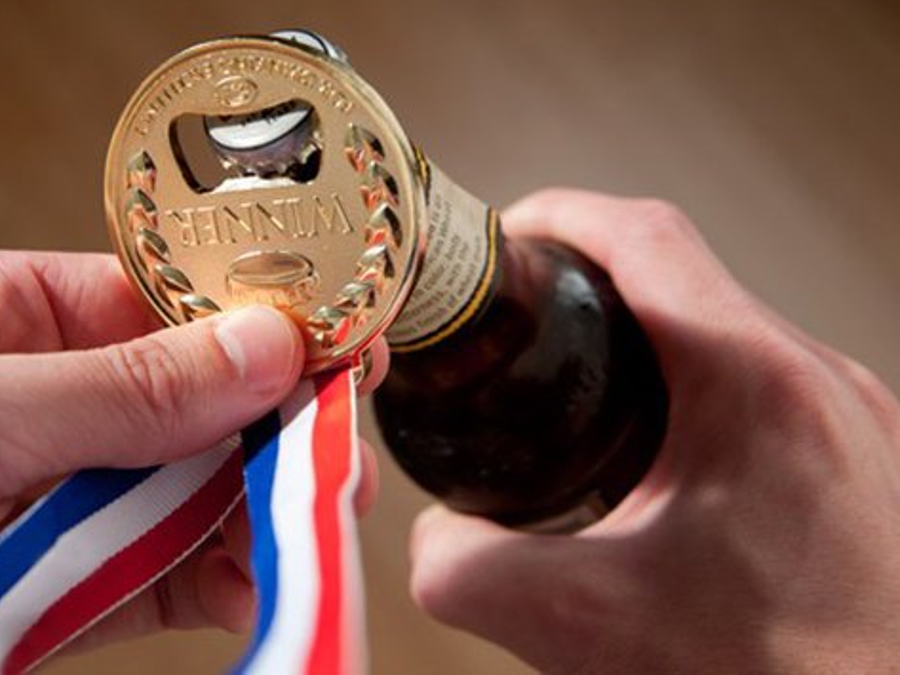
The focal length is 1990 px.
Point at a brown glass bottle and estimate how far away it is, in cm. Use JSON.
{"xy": [531, 396], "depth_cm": 45.3}
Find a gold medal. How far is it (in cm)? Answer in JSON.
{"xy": [269, 192], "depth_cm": 37.4}
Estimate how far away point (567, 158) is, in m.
0.605
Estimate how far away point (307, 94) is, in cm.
36.3
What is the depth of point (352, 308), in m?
0.378
